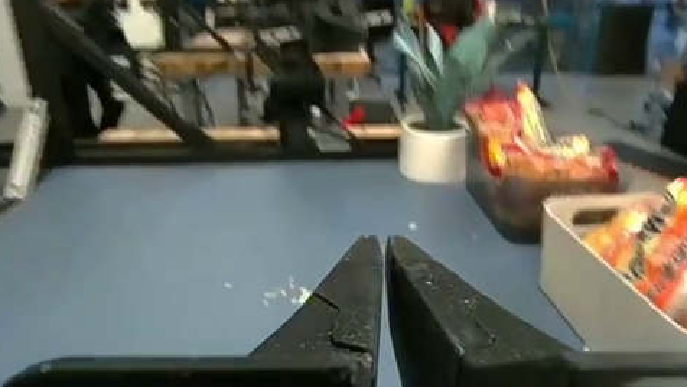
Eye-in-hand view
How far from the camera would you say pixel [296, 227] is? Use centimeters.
63.3 cm
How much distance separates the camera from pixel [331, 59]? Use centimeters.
58.1 cm
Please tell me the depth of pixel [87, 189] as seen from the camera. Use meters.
0.745 m
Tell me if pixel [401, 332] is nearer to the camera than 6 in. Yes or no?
yes
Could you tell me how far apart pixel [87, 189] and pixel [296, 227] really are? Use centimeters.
36.2 cm
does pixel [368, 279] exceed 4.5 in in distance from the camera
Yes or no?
no
